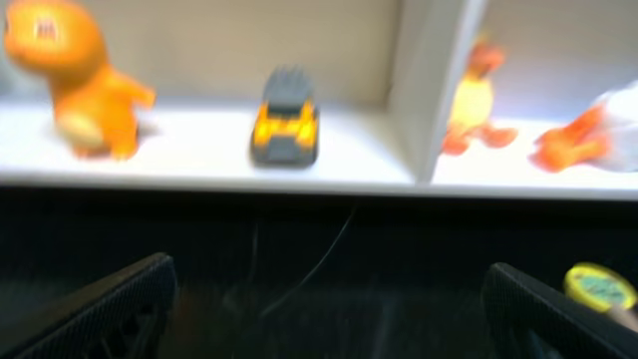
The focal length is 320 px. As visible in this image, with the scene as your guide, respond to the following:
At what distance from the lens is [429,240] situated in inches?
14.51

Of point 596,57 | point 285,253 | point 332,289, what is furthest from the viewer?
point 596,57

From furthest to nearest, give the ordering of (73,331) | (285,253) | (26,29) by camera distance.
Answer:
1. (285,253)
2. (26,29)
3. (73,331)

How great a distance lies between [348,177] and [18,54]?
0.885 feet

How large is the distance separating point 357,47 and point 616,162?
296mm

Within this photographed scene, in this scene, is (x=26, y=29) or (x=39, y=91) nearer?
(x=26, y=29)

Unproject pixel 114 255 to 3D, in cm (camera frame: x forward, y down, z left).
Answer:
(34.0, 8.0, 20.9)

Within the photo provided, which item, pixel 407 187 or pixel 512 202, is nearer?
pixel 407 187

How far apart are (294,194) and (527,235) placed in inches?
11.26

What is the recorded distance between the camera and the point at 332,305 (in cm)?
29.8

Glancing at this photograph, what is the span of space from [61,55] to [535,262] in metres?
0.477

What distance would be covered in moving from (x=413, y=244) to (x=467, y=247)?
0.060m

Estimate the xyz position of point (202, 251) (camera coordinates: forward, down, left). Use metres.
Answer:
(0.347, 0.077, 0.117)

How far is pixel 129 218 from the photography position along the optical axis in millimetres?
384

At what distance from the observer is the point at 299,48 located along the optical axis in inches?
16.00

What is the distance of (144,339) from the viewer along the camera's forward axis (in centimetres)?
8.6

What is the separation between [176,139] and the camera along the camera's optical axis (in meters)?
0.354

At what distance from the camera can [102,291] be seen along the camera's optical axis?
7.4 centimetres

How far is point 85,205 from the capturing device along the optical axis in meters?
0.400

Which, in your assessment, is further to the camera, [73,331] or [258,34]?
[258,34]

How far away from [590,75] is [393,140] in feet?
0.891

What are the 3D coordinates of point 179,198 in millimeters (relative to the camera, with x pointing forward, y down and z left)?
(418, 24, 171)

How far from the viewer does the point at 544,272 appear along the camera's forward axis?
334 mm
